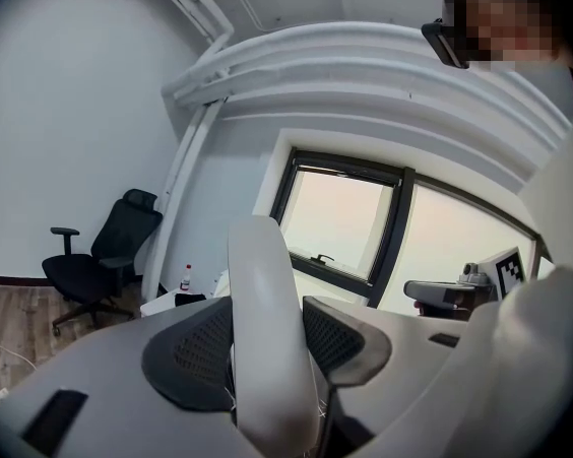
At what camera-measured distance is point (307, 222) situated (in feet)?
4.167

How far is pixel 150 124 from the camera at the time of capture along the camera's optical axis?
93.3cm

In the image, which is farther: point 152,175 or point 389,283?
point 152,175

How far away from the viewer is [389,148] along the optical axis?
2.698 ft

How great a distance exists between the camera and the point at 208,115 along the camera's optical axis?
1.020 meters

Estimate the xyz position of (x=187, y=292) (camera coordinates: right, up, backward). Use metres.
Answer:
(-0.715, -0.482, -0.944)

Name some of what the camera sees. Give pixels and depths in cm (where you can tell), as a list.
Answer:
- black office chair [99,262]
- handset [257,266]: 10.4 cm

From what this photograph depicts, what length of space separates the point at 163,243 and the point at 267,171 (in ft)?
3.463

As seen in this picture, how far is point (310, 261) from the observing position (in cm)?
118.0

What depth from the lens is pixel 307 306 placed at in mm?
90

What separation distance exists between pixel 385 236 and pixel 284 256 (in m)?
1.133

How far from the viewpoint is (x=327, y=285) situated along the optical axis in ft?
3.775

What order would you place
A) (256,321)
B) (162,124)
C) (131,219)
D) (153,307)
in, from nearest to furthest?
(256,321) < (153,307) < (131,219) < (162,124)

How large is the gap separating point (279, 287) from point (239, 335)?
4.0cm

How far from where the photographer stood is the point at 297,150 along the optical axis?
4.121 feet

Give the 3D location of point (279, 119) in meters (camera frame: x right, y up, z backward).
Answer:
(-0.035, 0.850, -1.026)

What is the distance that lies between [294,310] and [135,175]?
68.68 inches

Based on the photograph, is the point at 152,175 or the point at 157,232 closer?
the point at 157,232
